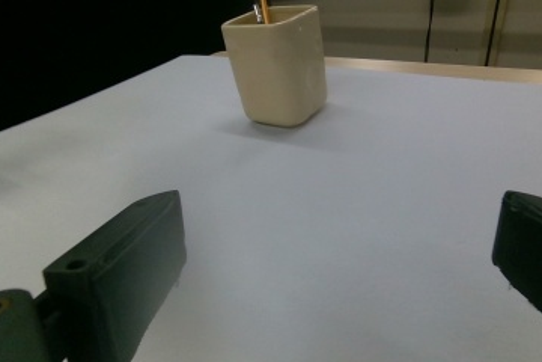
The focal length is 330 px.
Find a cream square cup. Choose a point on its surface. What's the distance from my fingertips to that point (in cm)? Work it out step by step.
Where the fingertips would meet: pixel (334, 199), depth ≈ 11.2 cm
Cream square cup: pixel (276, 52), depth ≈ 30.7 cm
Forward = object depth − fingertip depth = 30.7 − 11.2 = 19.5 cm
Right of the fingertips ≈ -3.9 cm
Down from the fingertips ≈ -12.7 cm
Distance = √(forward² + right² + down²) = √(19.5² + (-3.9)² + (-12.7)²) = 23.6 cm
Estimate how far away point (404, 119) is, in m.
0.344
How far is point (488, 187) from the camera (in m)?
0.244
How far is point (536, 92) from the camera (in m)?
0.349
